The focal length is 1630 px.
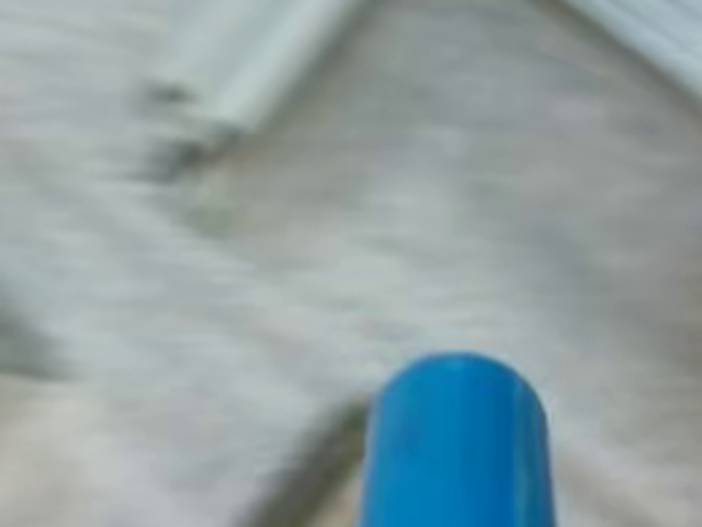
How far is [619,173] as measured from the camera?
355mm

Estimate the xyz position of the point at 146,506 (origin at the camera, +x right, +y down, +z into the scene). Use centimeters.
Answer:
(-4.6, 5.5, 37.2)

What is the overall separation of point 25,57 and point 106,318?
6.9cm

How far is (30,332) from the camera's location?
0.386 meters

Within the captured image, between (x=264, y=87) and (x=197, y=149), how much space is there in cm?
2.6

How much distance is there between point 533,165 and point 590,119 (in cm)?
1.6

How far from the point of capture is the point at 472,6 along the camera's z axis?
0.370 m

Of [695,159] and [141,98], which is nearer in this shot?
[695,159]

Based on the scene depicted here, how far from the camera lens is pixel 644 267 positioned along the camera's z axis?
350 mm

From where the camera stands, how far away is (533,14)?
366 millimetres

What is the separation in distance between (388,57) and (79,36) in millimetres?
78

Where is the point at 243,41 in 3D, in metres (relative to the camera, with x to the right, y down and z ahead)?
(-0.024, -0.050, 0.372)

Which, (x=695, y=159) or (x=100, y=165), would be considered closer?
(x=695, y=159)

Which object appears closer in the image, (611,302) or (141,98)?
(611,302)

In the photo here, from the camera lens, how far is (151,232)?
382 millimetres

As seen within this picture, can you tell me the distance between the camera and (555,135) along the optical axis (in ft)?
1.181

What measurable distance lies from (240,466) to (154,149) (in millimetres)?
78

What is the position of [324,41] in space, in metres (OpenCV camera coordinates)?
(-0.006, -0.049, 0.362)

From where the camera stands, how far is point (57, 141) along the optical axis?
392mm

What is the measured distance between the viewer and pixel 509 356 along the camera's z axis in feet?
1.166
